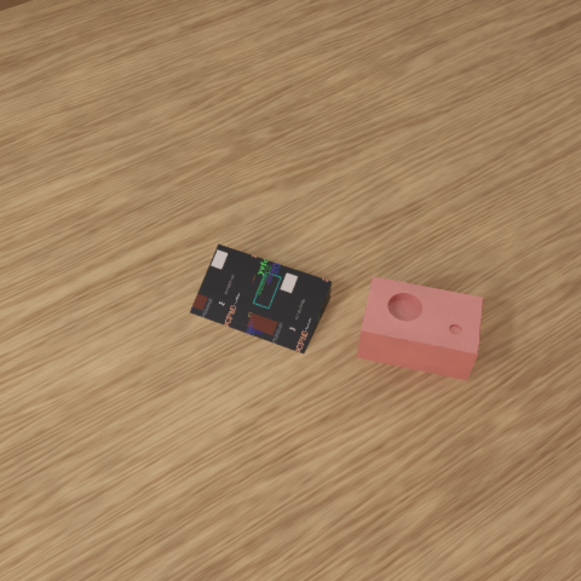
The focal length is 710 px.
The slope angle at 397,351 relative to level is 90°.
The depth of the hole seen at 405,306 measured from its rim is 8 millimetres.
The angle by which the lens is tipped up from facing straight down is 36°.
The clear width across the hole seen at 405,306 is 23 millimetres.
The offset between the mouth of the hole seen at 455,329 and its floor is 3 millimetres.
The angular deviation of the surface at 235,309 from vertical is 67°.
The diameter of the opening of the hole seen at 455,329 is 8 millimetres.
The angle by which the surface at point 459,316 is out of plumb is 90°.
